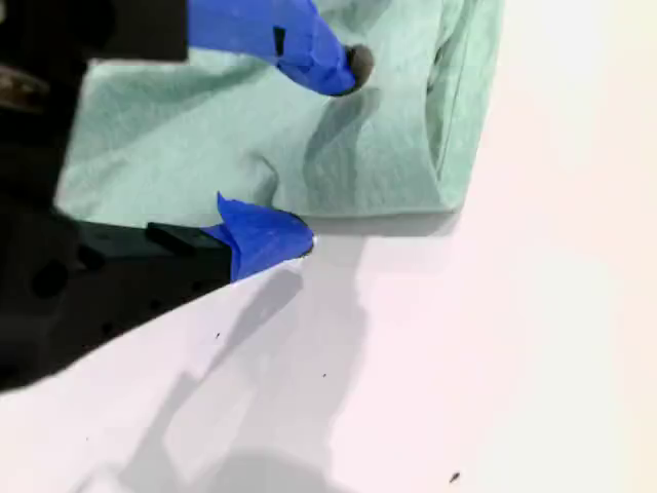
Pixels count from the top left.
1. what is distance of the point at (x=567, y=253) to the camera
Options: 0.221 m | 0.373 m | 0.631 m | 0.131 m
0.131 m
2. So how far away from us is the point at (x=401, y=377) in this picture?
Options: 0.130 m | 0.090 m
0.130 m
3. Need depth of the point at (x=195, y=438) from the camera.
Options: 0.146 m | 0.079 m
0.146 m
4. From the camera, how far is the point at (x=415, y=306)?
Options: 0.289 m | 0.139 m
0.139 m
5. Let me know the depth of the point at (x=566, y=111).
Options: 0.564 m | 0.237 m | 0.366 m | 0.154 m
0.154 m
